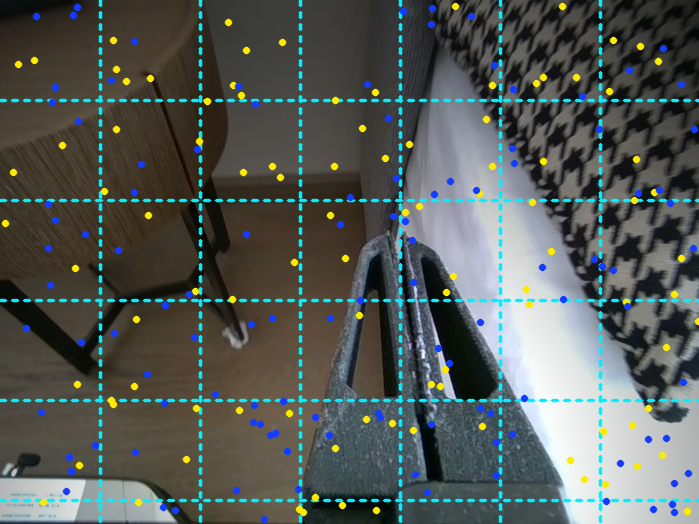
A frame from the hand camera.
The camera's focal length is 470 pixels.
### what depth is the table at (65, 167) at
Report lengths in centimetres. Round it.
Somewhere near 38 centimetres.

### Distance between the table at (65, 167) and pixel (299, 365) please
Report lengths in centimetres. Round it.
Around 57 centimetres, point to point.

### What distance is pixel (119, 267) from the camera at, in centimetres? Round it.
Approximately 96 centimetres.

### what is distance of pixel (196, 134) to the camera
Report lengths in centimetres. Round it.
I'd say 49 centimetres.

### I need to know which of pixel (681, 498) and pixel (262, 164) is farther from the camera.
Pixel (262, 164) is the more distant one.

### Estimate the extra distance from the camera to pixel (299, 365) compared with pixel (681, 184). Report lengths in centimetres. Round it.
It's 62 centimetres farther away.

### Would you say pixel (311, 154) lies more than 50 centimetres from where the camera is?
Yes.

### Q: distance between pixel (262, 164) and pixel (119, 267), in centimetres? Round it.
Estimated: 37 centimetres.

